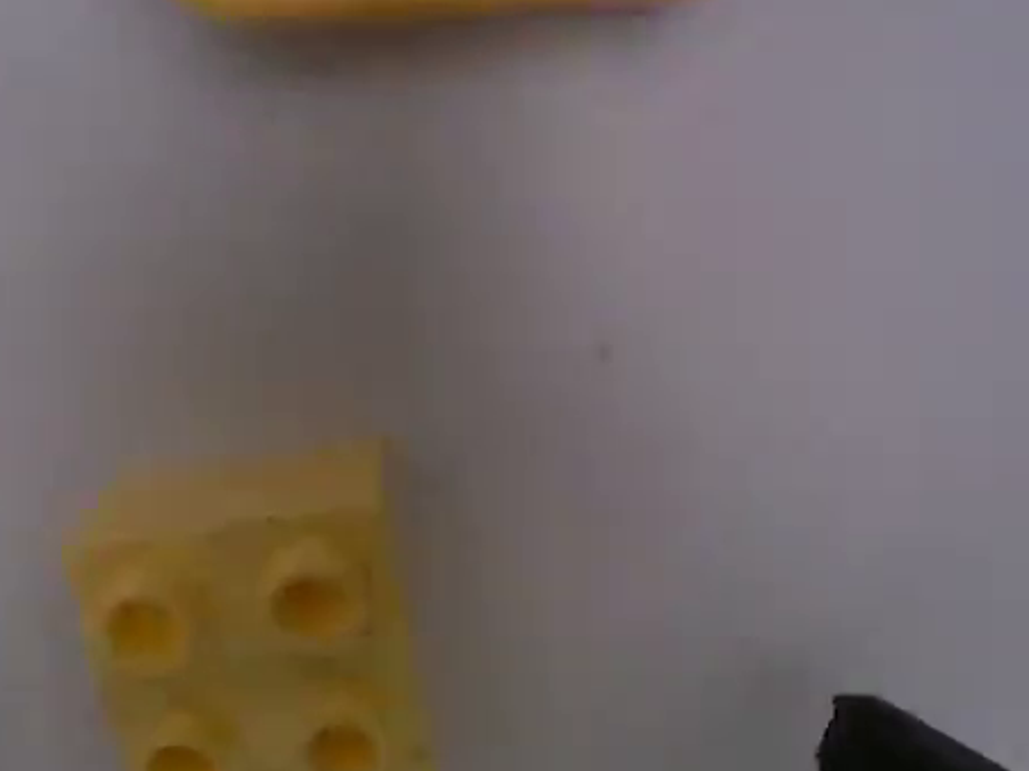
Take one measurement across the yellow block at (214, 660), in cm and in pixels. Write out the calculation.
Actual size ≈ 3.2 cm
Endpoints: (94, 682), (407, 627)
Apparent size = √((407 − 94)² + (682 − 627)²) = 318 px
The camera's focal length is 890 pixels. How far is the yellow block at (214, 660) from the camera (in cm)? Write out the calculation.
Distance = focal length × actual size ÷ apparent size = 890 × 3.2 ÷ 318 = 9.0 cm
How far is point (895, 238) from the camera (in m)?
0.095
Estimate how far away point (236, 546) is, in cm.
8.4
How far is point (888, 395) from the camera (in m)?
0.101
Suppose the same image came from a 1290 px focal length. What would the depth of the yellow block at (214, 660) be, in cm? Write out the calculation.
Distance = focal length × actual size ÷ apparent size = 1290 × 3.2 ÷ 318 = 13.0 cm
